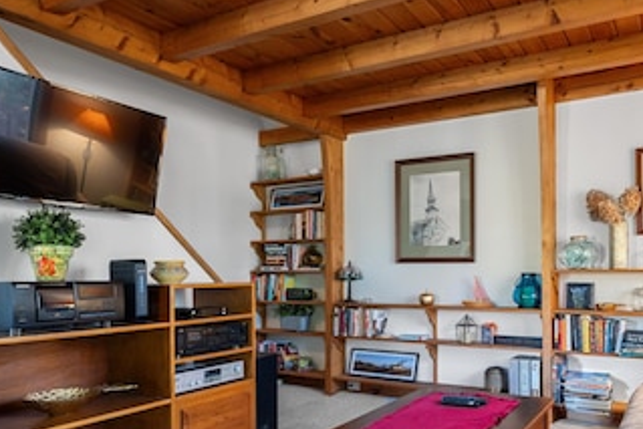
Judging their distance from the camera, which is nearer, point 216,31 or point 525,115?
point 216,31

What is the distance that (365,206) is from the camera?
4464 mm

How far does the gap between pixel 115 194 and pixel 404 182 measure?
2.18 metres

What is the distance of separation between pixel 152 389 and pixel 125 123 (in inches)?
52.1

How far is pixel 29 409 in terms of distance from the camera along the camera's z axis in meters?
2.40

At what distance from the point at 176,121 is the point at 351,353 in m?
2.25

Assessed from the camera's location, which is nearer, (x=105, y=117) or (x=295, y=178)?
(x=105, y=117)

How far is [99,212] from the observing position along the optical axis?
293 centimetres

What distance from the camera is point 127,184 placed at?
9.54 ft

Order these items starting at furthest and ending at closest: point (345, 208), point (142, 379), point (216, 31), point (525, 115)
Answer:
1. point (345, 208)
2. point (525, 115)
3. point (216, 31)
4. point (142, 379)

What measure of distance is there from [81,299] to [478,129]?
292cm

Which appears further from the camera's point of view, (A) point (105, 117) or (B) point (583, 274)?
(B) point (583, 274)

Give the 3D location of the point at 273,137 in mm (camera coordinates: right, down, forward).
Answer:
(-372, -639, 4856)

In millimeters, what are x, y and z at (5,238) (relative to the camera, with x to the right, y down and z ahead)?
(-1360, 133, 2592)

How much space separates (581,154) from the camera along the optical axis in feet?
11.5

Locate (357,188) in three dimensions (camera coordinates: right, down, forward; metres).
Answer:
(0.34, -0.20, 4.51)

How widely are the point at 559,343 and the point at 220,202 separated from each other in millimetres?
2858

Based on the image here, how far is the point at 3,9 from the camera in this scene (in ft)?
9.04

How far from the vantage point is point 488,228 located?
383 centimetres

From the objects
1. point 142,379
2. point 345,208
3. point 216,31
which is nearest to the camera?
point 142,379

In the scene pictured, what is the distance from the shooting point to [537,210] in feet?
11.9

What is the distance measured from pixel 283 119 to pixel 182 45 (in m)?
1.08

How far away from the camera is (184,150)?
424 cm
